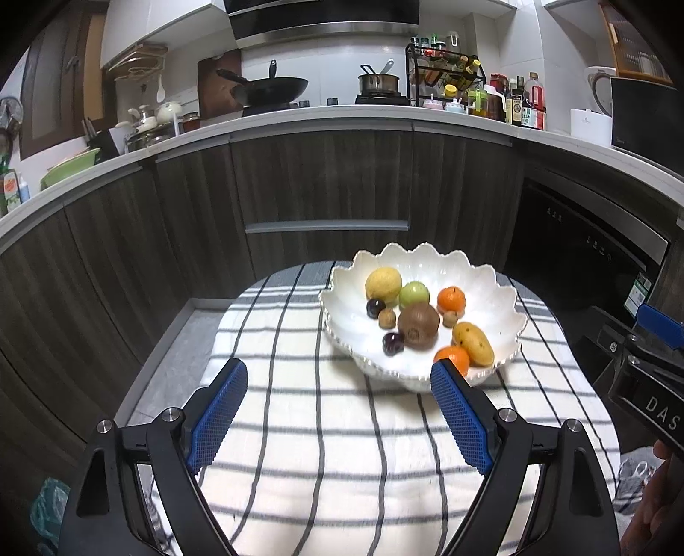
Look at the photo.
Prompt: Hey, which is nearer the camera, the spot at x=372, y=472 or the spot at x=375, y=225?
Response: the spot at x=372, y=472

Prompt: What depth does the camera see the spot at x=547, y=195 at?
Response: 55.0 centimetres

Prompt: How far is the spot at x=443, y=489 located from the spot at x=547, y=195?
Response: 78.4 centimetres

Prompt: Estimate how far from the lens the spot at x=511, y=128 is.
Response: 59.1 centimetres

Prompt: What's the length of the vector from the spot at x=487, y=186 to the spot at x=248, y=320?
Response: 84.3 centimetres

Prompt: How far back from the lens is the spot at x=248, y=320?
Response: 40.5 centimetres

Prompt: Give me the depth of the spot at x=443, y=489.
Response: 18.7 centimetres

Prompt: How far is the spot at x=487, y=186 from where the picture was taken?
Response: 74.3 centimetres

